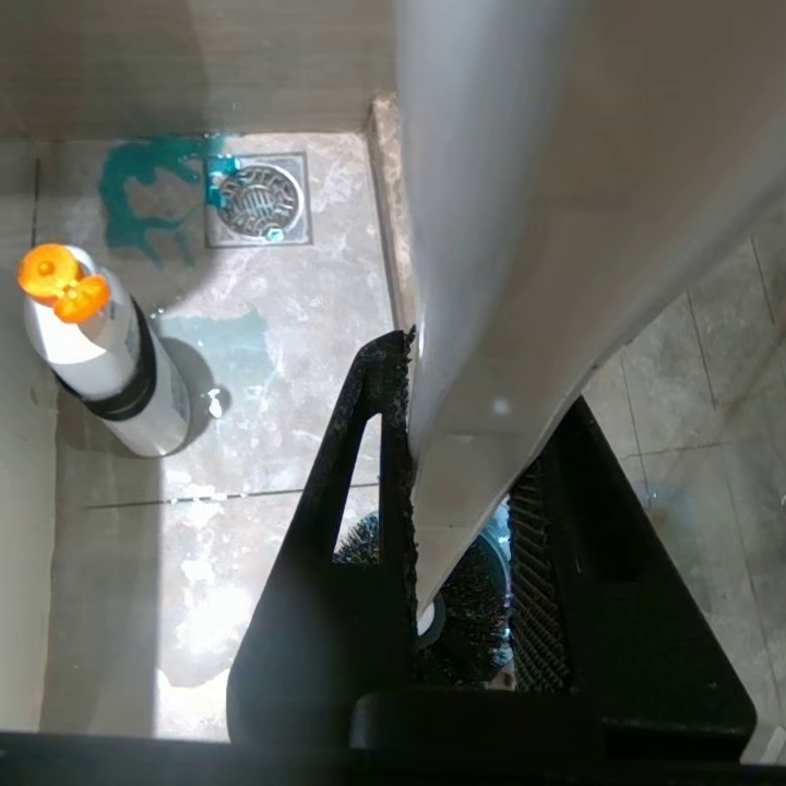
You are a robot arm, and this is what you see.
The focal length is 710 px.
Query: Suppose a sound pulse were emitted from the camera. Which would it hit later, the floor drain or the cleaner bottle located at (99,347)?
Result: The floor drain
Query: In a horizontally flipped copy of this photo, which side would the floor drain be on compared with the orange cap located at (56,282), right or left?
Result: Left
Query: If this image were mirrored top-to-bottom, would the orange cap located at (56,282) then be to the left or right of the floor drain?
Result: Left
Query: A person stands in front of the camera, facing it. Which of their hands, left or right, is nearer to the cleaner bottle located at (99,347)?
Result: Right
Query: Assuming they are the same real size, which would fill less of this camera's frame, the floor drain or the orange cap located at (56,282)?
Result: The floor drain
